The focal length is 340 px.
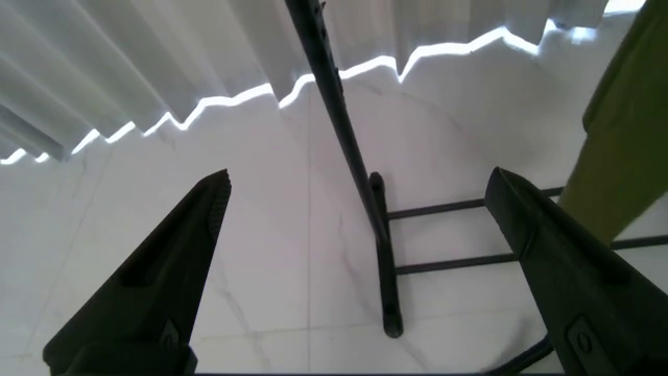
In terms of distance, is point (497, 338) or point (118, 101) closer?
point (497, 338)

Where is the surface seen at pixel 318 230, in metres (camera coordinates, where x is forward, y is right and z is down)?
(0.858, -0.032, 0.104)

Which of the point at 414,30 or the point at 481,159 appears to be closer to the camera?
the point at 481,159

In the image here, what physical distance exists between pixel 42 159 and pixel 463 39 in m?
1.59

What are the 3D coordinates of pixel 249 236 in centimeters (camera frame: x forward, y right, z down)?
(89.5, -21.7, 12.6)

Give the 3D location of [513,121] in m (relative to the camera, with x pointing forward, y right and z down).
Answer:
(0.895, 0.483, -0.180)

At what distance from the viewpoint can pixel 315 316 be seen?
0.74 metres

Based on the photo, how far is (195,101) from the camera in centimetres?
122.1

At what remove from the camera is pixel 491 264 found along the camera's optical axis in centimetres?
71.6

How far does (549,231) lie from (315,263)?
0.68 meters

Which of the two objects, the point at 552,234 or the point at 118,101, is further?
the point at 118,101

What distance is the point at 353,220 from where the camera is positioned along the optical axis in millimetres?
850

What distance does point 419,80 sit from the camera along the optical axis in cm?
105.5

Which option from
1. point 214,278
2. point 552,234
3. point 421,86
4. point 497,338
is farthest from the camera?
point 421,86

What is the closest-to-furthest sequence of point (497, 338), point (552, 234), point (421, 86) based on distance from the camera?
point (552, 234) → point (497, 338) → point (421, 86)

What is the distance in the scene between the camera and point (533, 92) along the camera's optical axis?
93.0 centimetres

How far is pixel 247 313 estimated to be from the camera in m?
0.78

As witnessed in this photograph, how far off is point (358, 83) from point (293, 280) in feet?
2.20

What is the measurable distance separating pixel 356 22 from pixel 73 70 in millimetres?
902

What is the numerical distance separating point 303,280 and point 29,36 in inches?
40.88

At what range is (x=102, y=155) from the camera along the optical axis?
1220mm

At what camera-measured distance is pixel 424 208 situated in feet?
2.70

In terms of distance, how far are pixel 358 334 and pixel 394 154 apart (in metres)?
0.47
